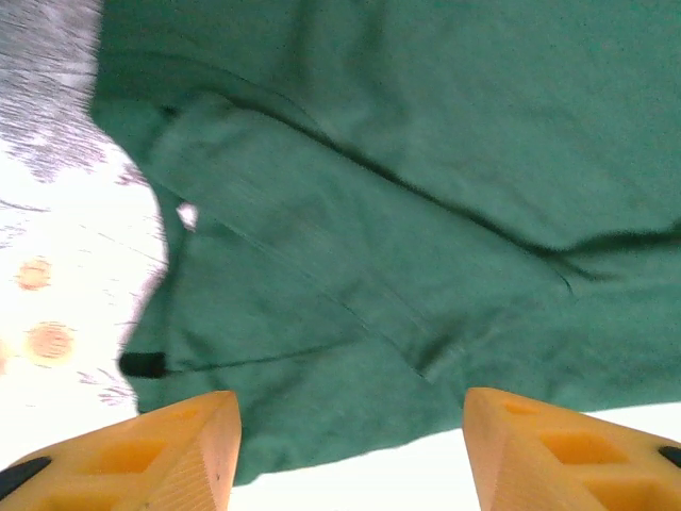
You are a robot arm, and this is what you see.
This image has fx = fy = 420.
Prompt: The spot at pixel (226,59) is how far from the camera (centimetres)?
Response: 21.7

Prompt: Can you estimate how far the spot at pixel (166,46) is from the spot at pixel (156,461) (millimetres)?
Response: 214

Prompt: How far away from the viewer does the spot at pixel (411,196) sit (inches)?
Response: 9.0

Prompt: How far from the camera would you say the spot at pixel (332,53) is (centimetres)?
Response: 22.1

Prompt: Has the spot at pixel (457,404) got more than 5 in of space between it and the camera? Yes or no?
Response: Yes

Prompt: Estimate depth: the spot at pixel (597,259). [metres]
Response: 0.237

